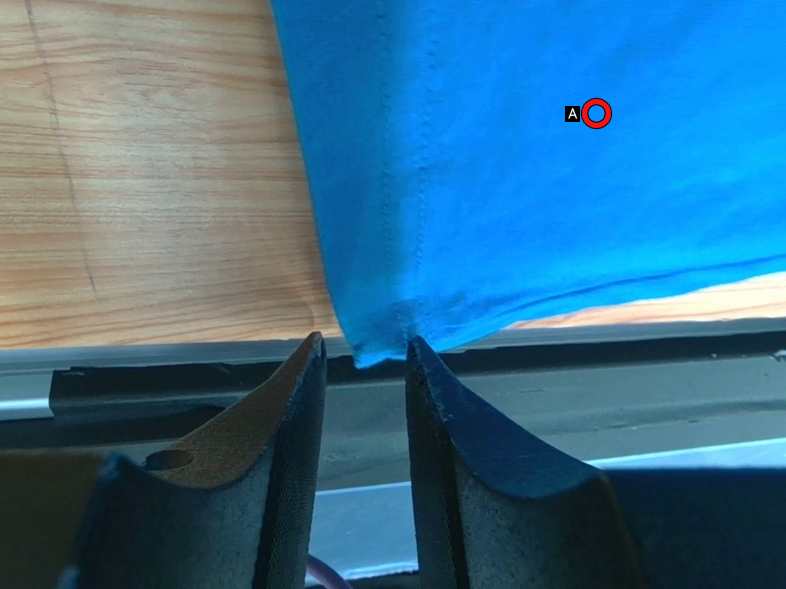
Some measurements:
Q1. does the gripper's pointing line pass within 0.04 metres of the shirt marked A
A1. no

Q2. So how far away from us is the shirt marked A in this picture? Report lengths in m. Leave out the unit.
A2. 0.101

